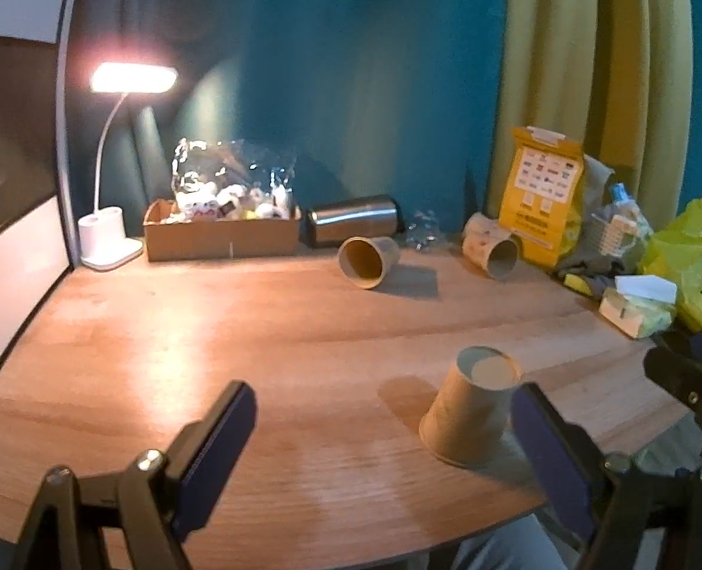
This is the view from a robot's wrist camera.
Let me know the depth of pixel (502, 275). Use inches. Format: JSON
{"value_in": 23.2}
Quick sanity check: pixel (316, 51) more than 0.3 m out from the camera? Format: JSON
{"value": true}
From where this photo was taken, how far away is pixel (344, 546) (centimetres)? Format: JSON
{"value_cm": 19.5}
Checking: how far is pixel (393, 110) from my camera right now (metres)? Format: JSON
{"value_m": 0.628}
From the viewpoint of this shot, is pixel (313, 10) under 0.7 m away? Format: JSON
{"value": true}
